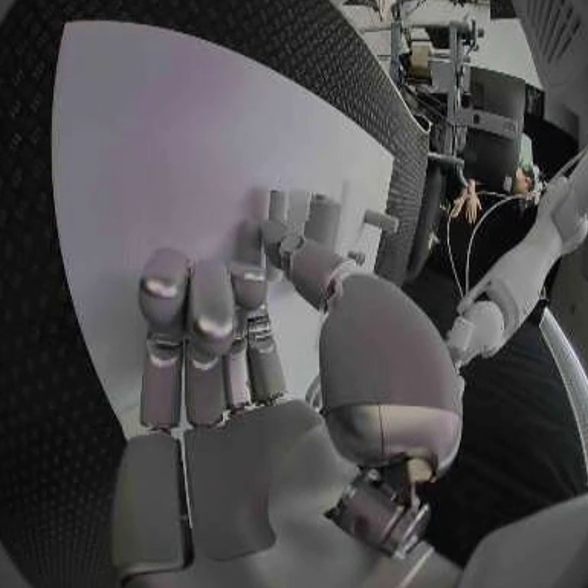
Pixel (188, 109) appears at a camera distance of 80 millimeters.
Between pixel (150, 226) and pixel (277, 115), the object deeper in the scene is pixel (277, 115).
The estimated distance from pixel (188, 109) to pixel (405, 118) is 398 millimeters.
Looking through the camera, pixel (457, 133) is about 752 millimeters away.
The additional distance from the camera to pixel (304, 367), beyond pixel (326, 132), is 106 millimeters.
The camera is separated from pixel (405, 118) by 301 millimeters.
